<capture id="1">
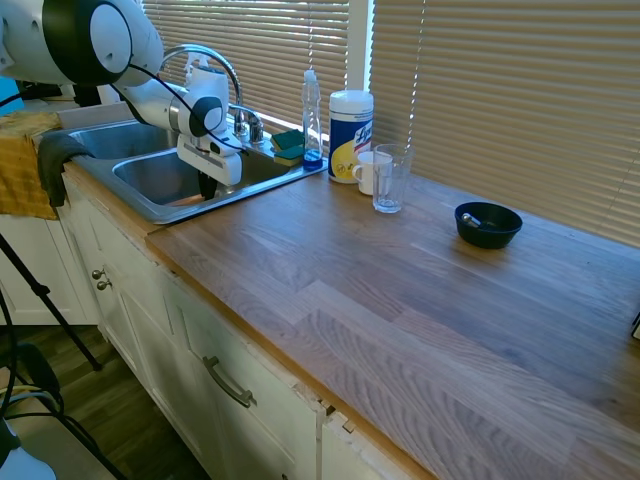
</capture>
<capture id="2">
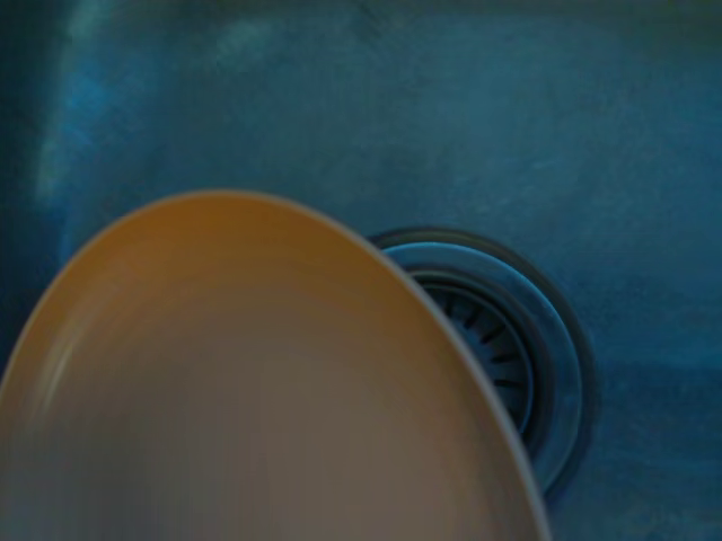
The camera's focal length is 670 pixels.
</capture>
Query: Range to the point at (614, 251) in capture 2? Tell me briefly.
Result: Around 28.1 centimeters.
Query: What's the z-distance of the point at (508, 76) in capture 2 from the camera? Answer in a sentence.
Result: It's roughly 29.3 centimeters from the lens.
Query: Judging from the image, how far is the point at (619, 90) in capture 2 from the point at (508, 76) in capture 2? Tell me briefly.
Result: 4.6 centimeters or so.
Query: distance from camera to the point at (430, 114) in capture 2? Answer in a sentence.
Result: The camera is 30.0 centimeters from the point at (430, 114) in capture 2.
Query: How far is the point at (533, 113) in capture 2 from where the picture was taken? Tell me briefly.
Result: Roughly 29.0 centimeters from the viewpoint.
